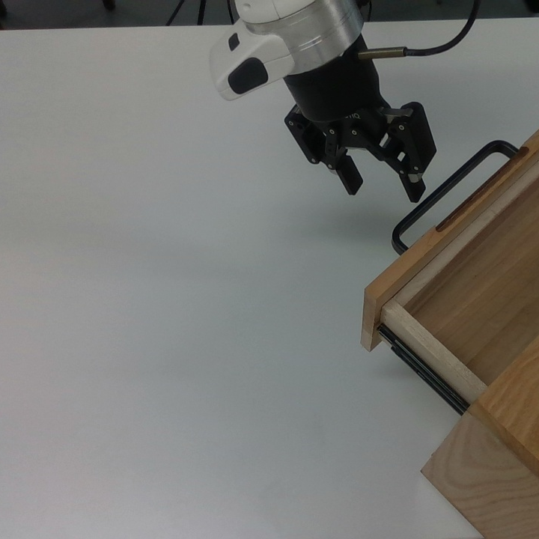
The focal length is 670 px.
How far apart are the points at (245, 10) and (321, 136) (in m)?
0.183
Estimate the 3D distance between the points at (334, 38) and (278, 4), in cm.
5.0
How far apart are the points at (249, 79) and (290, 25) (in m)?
0.056
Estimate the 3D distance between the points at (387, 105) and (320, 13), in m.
0.112
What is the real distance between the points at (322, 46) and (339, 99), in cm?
5.3
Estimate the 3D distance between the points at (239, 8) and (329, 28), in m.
0.071
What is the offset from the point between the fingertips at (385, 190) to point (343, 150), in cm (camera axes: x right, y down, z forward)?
-4.3, -3.9, -0.7
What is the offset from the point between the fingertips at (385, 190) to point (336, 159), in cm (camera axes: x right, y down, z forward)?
-4.9, -2.8, -2.4
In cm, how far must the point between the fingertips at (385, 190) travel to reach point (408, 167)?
6.6
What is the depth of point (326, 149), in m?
0.634
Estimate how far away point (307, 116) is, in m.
0.574
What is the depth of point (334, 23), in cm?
50.2
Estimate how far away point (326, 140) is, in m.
0.622
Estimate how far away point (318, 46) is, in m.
0.507
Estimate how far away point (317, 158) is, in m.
0.662
